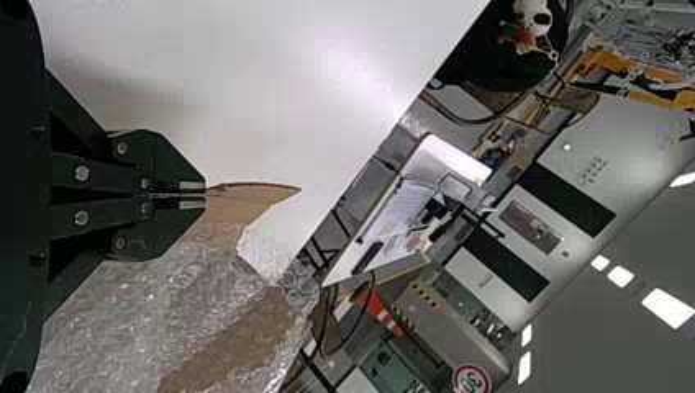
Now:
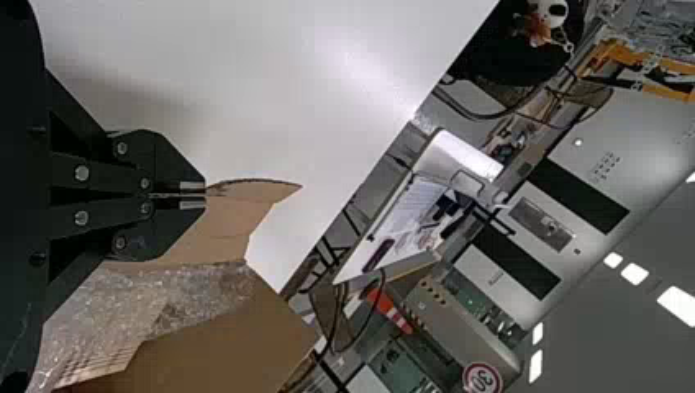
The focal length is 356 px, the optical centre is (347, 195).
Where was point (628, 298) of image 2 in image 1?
[614, 301]
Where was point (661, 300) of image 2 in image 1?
[645, 302]
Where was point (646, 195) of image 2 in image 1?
[633, 199]
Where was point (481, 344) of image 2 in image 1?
[470, 346]
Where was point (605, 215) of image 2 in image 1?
[593, 218]
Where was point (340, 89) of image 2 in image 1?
[325, 95]
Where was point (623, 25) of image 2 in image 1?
[610, 33]
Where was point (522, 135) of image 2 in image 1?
[511, 139]
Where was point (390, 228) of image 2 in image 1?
[379, 231]
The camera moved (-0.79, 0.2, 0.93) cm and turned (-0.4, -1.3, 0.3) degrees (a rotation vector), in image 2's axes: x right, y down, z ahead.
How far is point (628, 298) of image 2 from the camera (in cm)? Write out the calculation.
In image 1: (614, 301)
Lens distortion: small
With the camera's turn undone = (614, 301) rotated by (0.4, 1.3, -0.3) degrees = (627, 299)
Disparity in x = 627 - 628 = -1 px, too small to triangulate
Depth ≈ 509.5 cm
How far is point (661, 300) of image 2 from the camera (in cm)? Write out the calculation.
In image 1: (645, 302)
Lens distortion: small
With the camera's turn undone = (645, 302) rotated by (0.4, 1.3, -0.3) degrees = (659, 300)
Disparity in x = 659 - 661 = -2 px, too small to triangulate
Depth ≈ 424.7 cm
